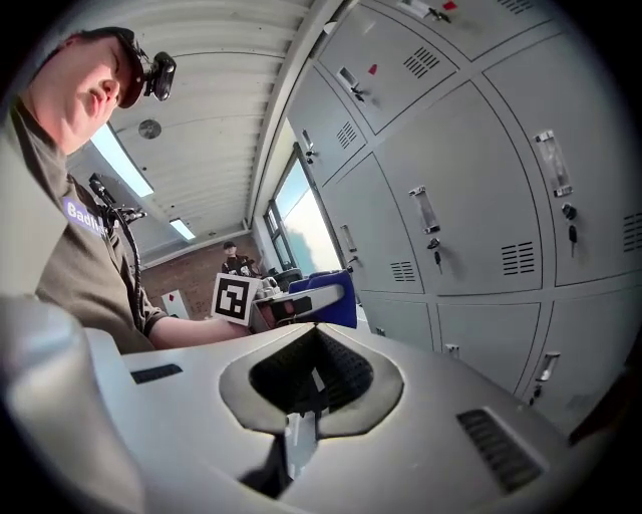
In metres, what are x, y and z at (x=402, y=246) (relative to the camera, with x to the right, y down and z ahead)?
(0.231, -0.018, 0.388)

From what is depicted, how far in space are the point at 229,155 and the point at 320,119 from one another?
206.8 cm

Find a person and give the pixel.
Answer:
(232, 258)

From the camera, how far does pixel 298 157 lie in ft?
5.936

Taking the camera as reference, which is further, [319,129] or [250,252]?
[250,252]

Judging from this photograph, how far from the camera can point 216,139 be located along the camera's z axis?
140.3 cm

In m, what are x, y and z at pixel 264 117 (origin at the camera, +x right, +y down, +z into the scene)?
(-0.665, -1.644, 1.426)

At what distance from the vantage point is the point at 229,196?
2.754 m

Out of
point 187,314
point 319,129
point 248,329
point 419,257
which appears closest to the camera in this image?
point 248,329

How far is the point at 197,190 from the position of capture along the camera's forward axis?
2.087 metres

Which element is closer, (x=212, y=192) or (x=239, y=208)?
(x=212, y=192)

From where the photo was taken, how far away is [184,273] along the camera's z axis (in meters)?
3.281

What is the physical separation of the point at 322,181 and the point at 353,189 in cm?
16.7

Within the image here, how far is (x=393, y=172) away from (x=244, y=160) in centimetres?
251.3

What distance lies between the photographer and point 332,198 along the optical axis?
560mm

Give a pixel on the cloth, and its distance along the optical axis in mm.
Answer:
[346,313], 213 mm

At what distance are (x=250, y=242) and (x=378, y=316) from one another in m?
4.163

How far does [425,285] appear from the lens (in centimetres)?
35.9

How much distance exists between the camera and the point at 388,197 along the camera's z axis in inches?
14.73
